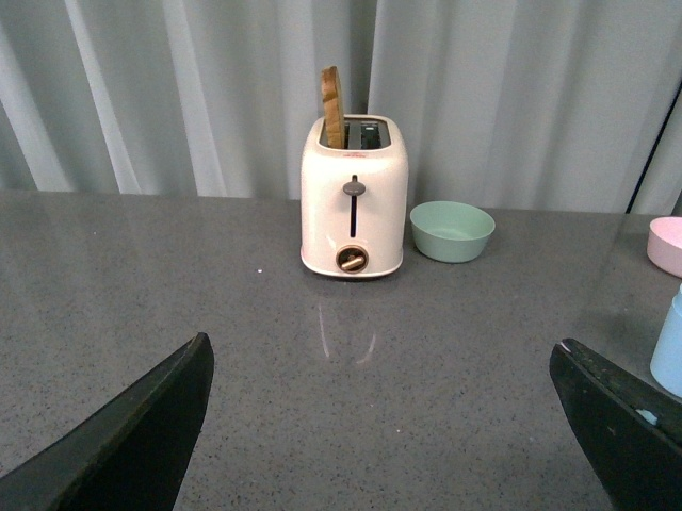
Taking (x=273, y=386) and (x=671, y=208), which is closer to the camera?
(x=273, y=386)

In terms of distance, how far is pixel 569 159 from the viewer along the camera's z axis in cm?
71.5

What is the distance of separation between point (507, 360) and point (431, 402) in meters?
0.106

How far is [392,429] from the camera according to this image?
1.202 ft

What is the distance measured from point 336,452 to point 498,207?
0.576 metres

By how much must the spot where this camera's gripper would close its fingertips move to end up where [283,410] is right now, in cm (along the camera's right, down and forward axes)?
(-6.0, 11.3, 28.1)

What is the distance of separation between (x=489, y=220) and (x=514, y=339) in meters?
0.211

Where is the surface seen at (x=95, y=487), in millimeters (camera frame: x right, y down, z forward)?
(-35, 32, 61)

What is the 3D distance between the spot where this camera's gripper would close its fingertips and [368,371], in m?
0.335

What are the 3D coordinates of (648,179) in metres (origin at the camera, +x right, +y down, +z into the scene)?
(0.534, -0.143, 0.730)

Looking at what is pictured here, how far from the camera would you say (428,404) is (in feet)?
1.280

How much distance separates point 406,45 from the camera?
0.619m

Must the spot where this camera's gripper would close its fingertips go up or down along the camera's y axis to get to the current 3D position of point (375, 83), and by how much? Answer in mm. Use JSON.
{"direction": "up", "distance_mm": 289}

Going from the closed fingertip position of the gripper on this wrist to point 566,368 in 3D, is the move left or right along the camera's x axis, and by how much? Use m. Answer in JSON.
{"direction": "right", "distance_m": 0.042}

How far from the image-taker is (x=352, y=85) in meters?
0.665

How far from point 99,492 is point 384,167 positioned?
1.436 feet

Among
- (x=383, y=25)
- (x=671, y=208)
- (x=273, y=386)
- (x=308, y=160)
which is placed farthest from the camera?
(x=671, y=208)

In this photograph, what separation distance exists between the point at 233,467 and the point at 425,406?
0.569 feet

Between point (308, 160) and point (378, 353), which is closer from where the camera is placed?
point (378, 353)

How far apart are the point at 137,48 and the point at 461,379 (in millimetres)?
671

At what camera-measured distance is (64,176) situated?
779mm

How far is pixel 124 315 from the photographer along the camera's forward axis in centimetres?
49.5

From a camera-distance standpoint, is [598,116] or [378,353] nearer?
[378,353]

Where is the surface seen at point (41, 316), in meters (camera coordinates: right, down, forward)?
(-0.350, 0.065, 0.493)

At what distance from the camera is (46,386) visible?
1.321 ft

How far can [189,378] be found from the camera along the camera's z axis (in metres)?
0.087

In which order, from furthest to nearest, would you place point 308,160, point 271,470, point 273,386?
point 308,160 → point 273,386 → point 271,470
